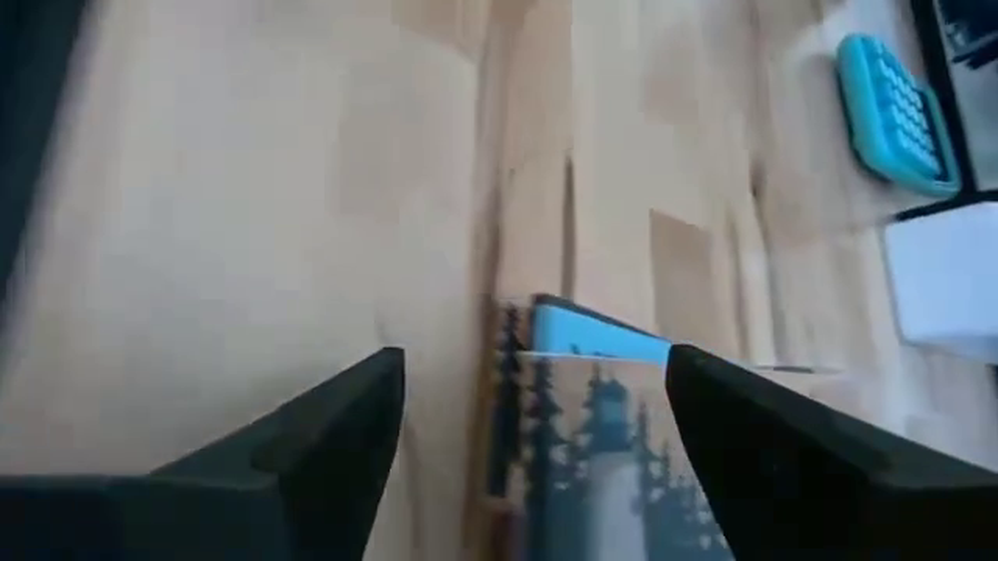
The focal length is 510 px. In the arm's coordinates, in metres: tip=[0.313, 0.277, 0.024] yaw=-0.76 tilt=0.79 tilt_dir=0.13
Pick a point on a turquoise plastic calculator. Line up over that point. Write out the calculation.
Turquoise plastic calculator: at (902, 145)
Going straight down, the gripper lands at: (548, 366)
Error right in the picture: about 0.344 m
Error up in the picture: about 0.168 m
Picture right, in the arm's axes = (cos(yaw), sin(yaw)) = (cos(-0.76), sin(-0.76)) = (0.725, -0.689)
Picture up, in the arm's axes = (-sin(yaw), cos(yaw)) = (0.689, 0.725)
Move = error right * picture right + error up * picture up = 0.344 * (0.725, -0.689) + 0.168 * (0.689, 0.725) = (0.365, -0.115) m
New position = tip + move = (0.313, 0.277) + (0.365, -0.115) = (0.678, 0.162) m
Distance to move = sqrt(0.365^2 + (-0.115)^2) = 0.383 m
Lined up before the move (within 0.02 m)? 0.383 >= 0.02, so no
